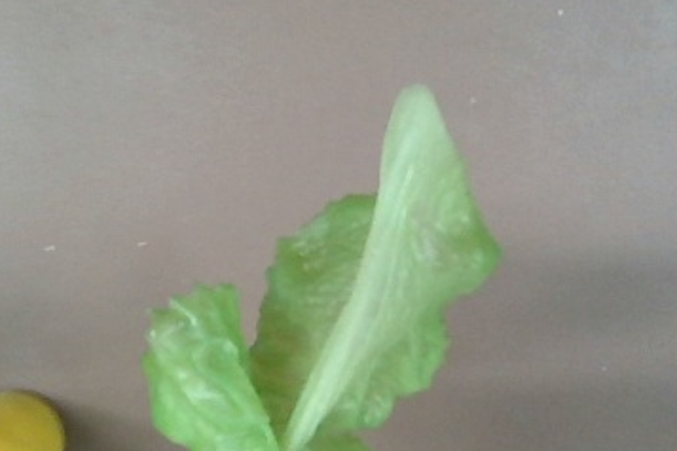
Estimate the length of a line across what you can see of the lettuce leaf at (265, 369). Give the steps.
Actual size ~ 5.4 cm
Opposite edges: (155, 316), (379, 424)
Size in the image = sqrt((379 - 155)**2 + (424 - 316)**2) = 249 px
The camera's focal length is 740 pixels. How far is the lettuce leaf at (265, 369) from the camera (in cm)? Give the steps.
Depth = focal length * actual size / size in the image = 740 * 5.4 / 249 = 16.0 cm
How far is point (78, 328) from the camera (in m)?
0.35
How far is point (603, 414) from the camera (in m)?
0.36
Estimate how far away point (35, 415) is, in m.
0.33
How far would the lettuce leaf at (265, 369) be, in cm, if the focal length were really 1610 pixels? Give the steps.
Depth = focal length * actual size / size in the image = 1610 * 5.4 / 249 = 34.9 cm
